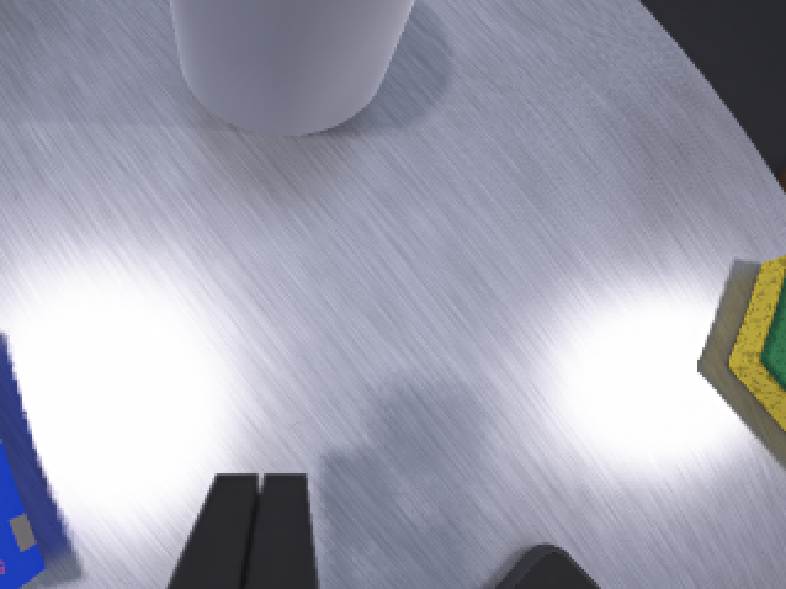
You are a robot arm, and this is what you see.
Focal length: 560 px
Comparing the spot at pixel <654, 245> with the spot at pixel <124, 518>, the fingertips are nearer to the spot at pixel <124, 518>.
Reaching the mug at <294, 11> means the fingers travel 0cm right, 9cm up and 7cm forward.
